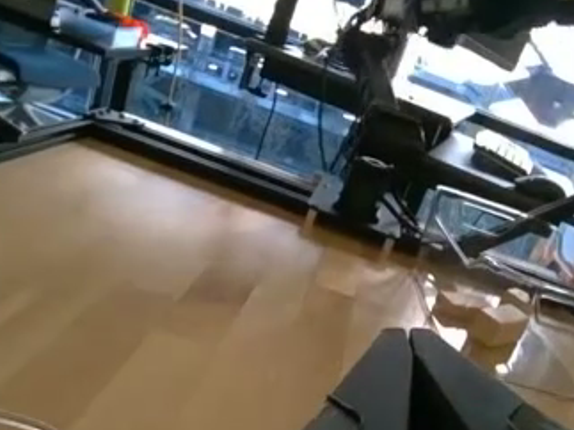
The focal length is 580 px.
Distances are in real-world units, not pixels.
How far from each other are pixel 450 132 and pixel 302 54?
370 mm

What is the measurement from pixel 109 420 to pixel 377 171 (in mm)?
503

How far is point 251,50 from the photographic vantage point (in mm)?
1259

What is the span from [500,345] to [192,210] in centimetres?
37.0

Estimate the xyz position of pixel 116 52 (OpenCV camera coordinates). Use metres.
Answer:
(-0.580, -0.555, 2.093)

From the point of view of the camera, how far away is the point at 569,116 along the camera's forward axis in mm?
3377

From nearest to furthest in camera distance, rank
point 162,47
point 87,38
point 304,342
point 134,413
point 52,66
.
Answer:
point 134,413 < point 304,342 < point 87,38 < point 162,47 < point 52,66

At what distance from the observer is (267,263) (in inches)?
23.50

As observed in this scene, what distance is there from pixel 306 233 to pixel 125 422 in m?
0.406

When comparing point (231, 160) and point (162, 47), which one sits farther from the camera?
point (162, 47)

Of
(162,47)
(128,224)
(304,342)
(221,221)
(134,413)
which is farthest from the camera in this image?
(162,47)

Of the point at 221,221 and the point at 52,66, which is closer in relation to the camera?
the point at 221,221

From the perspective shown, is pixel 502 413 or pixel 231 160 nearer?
pixel 502 413

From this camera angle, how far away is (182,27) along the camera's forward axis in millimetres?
3534

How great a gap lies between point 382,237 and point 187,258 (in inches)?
11.64

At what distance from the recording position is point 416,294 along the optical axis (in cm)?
64.5

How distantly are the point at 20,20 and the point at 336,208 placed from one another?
5.520 feet

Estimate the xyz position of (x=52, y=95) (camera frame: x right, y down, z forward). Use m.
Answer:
(-1.239, -0.631, 3.257)

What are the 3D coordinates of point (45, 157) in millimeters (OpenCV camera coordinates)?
(-270, -63, 684)

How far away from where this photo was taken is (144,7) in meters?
3.571

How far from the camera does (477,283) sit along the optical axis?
2.381ft

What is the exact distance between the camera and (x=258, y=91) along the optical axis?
130.9 centimetres

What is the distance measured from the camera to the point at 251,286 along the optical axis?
1.773 ft
